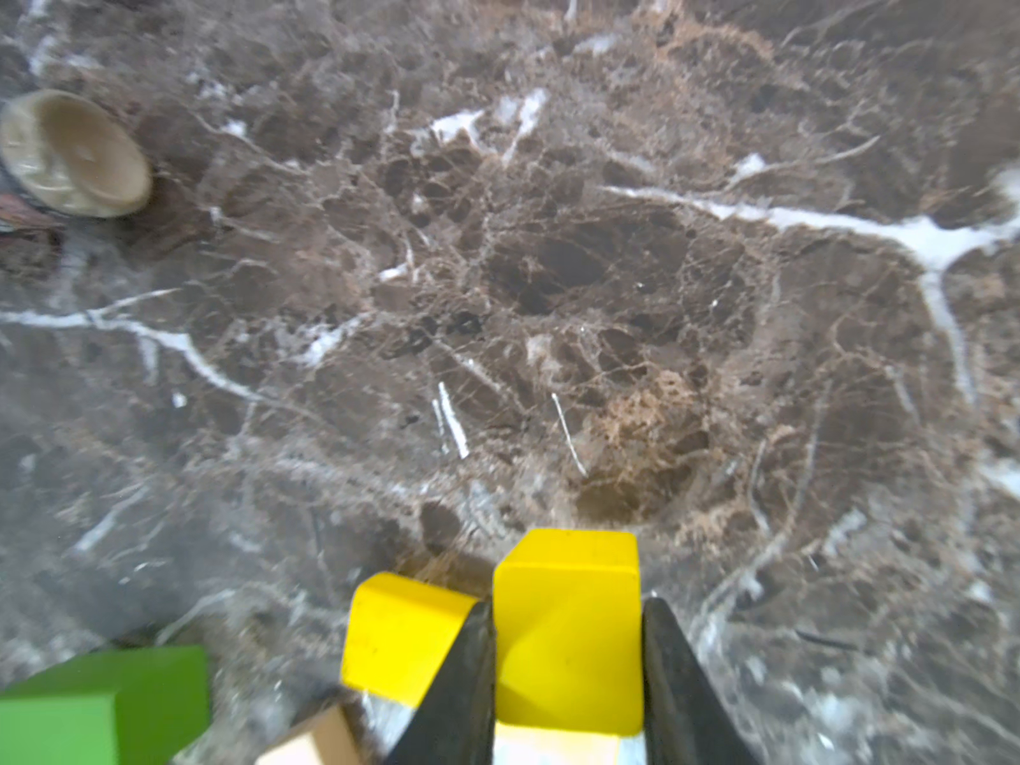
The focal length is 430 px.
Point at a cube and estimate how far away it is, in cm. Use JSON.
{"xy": [118, 707], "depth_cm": 13.8}
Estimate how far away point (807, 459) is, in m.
0.13
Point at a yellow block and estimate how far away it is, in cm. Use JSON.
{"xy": [568, 665], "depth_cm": 8.3}
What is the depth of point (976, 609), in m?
0.12
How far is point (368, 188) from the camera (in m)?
0.16
